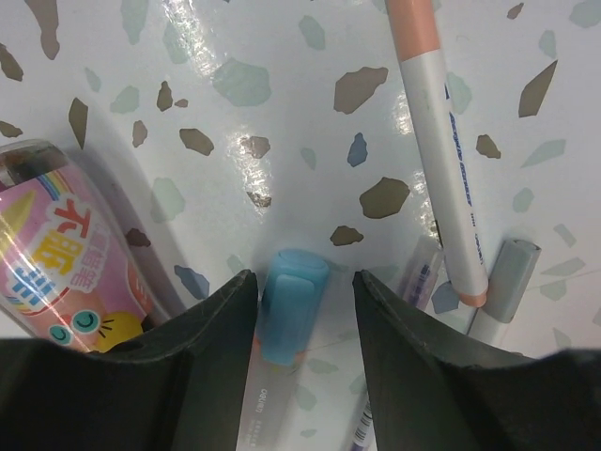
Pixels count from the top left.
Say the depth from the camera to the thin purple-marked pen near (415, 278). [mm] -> 149 mm
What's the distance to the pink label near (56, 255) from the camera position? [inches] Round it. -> 5 in
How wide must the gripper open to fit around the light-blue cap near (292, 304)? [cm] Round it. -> 2 cm
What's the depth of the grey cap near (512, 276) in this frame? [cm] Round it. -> 14 cm
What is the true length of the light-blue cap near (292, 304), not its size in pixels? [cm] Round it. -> 5 cm
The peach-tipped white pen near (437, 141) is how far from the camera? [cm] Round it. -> 13 cm
